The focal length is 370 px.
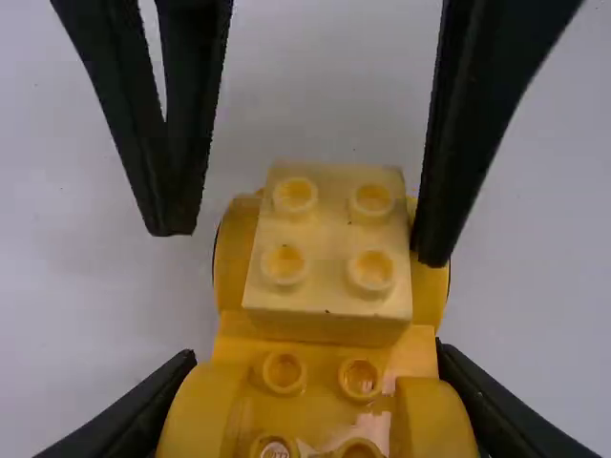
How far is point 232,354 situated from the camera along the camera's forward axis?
83 millimetres

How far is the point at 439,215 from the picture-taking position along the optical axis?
73 mm

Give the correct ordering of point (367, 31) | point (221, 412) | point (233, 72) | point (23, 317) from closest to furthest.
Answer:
1. point (221, 412)
2. point (23, 317)
3. point (233, 72)
4. point (367, 31)

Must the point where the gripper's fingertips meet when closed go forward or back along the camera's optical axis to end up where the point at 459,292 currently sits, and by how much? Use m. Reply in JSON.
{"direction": "forward", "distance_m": 0.022}

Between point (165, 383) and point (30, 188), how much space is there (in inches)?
4.53

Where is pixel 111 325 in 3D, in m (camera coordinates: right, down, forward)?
(-0.061, 0.028, 0.111)

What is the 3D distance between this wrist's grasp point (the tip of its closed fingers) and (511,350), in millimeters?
57

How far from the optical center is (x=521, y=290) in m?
0.117

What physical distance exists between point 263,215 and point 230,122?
0.312 ft

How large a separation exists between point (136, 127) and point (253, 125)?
0.311 feet

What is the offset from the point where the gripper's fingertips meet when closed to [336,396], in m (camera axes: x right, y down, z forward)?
(0.004, 0.000, -0.017)

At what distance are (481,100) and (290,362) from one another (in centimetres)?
6.2

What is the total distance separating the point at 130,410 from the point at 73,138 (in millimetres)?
137

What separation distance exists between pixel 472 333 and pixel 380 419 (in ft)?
0.158

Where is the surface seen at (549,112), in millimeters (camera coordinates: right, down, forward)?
(106, -54, 166)

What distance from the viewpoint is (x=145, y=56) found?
6.7 centimetres

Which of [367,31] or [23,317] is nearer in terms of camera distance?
[23,317]

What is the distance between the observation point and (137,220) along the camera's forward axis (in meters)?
0.133

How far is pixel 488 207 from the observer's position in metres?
0.136

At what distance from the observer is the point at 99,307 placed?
0.375 ft

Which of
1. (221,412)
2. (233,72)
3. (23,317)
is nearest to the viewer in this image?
(221,412)

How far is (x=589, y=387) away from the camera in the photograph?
0.101m

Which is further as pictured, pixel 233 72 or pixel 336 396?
pixel 233 72

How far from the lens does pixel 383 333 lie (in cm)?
7.7

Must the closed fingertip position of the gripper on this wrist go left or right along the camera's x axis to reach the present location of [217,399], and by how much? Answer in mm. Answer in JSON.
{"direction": "left", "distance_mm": 19}

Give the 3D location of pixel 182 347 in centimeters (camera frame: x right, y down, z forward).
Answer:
(-3.8, 3.3, 10.7)

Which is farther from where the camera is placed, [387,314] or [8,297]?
[8,297]
